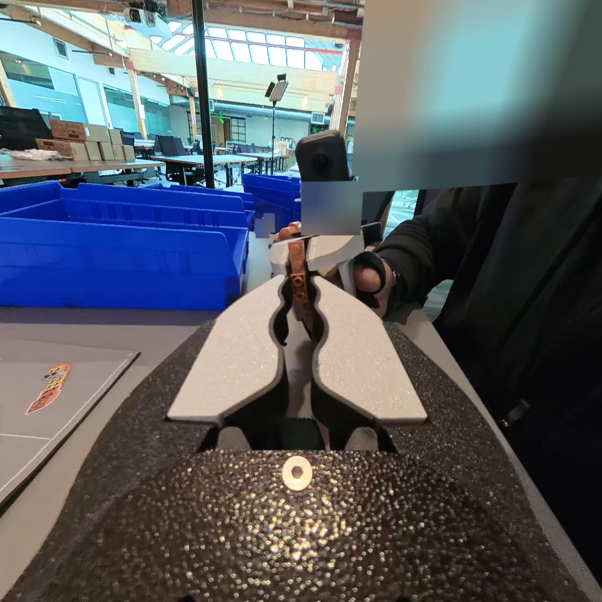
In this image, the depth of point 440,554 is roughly 1.6 in.
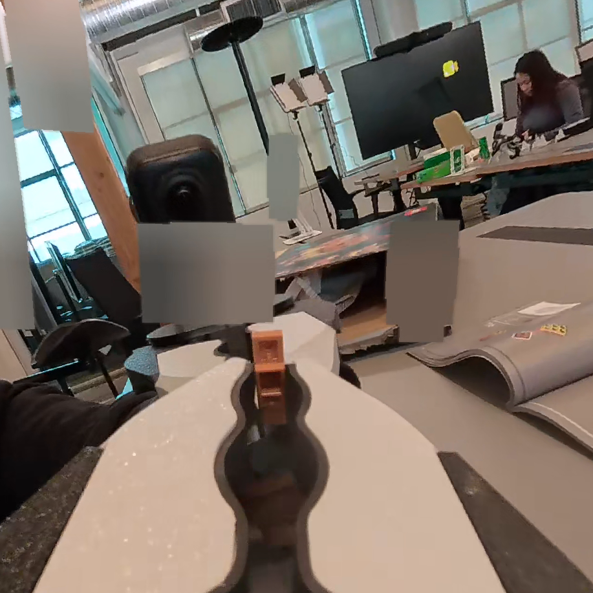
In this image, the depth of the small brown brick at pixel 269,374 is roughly 5.1 in.
